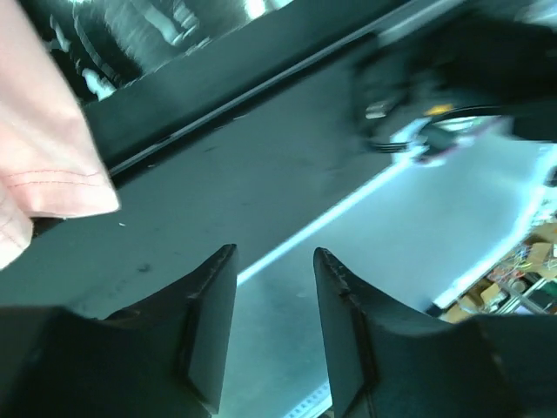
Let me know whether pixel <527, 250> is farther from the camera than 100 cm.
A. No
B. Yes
B.
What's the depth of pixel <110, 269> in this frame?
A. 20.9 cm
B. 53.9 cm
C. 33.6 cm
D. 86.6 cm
A.
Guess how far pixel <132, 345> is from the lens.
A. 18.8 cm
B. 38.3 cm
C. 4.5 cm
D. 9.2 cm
C.
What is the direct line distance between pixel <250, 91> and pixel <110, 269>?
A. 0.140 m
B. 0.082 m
A.
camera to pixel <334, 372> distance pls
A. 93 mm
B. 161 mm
A.
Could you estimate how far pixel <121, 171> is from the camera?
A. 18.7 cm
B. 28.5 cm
A.
